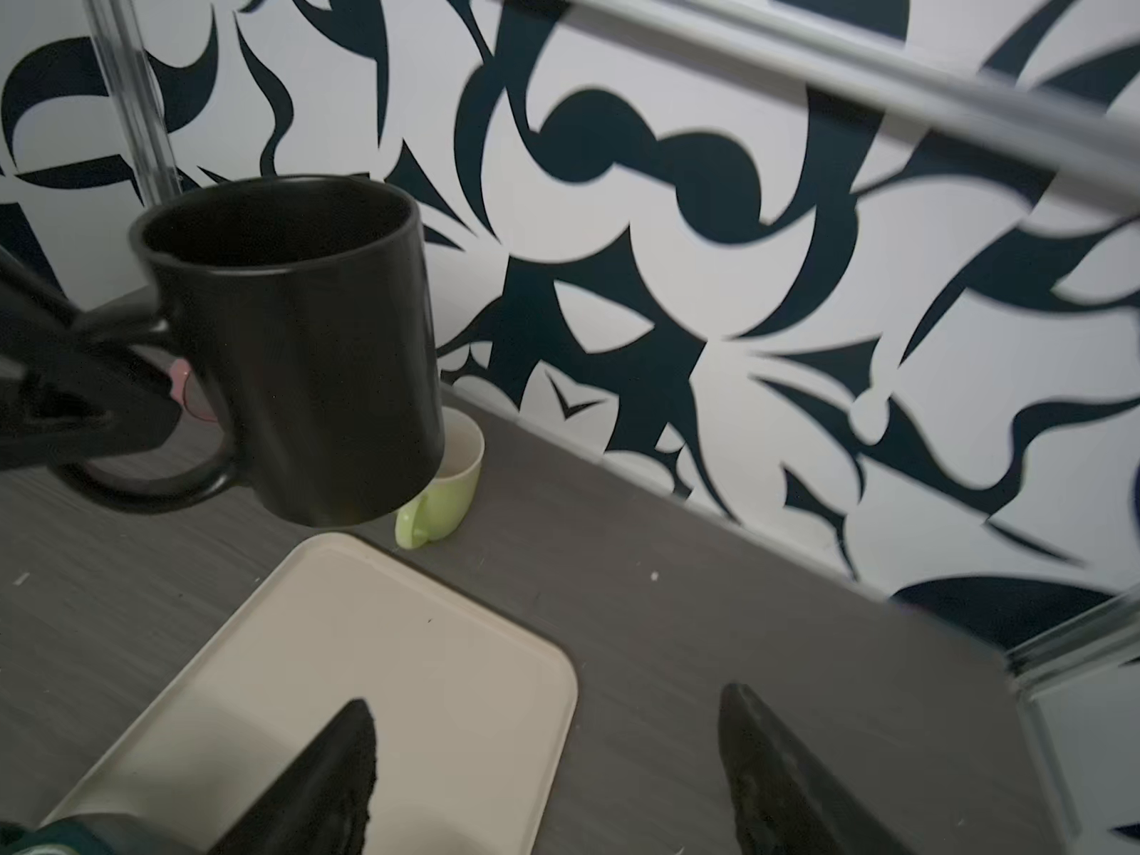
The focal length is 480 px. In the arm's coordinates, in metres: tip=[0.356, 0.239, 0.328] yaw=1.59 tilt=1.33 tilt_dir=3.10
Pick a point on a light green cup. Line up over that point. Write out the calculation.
Light green cup: at (432, 514)
Going straight down, the gripper lands: below the image
Offset right in the image ≈ -0.043 m
Offset up in the image ≈ 0.237 m
Image right, in the arm's axes = (cos(yaw), sin(yaw)) = (cos(1.59), sin(1.59)) = (-0.019, 1.000)
Image up, in the arm's axes = (-sin(yaw), cos(yaw)) = (-1.000, -0.019)
Move = offset right * image right + offset up * image up = -0.043 * (-0.019, 1.000) + 0.237 * (-1.000, -0.019) = (-0.236, -0.048) m
Goal = tip + move = (0.356, 0.239) + (-0.236, -0.048) = (0.120, 0.191) m
Distance to move = sqrt((-0.236)^2 + (-0.048)^2) = 0.241 m
Already lined up (within 0.02 m)? 0.241 >= 0.02, so no
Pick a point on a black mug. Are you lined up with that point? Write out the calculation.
Black mug: at (304, 399)
Going straight down, the gripper lands: below the image
Offset right in the image ≈ -0.073 m
Offset up in the image ≈ 0.078 m
Image right, in the arm's axes = (cos(yaw), sin(yaw)) = (cos(1.59), sin(1.59)) = (-0.019, 1.000)
Image up, in the arm's axes = (-sin(yaw), cos(yaw)) = (-1.000, -0.019)
Move = offset right * image right + offset up * image up = -0.073 * (-0.019, 1.000) + 0.078 * (-1.000, -0.019) = (-0.077, -0.074) m
Goal = tip + move = (0.356, 0.239) + (-0.077, -0.074) = (0.279, 0.165) m
Distance to move = sqrt((-0.077)^2 + (-0.074)^2) = 0.107 m
Lined up (within 0.02 m)? 0.107 >= 0.02, so no
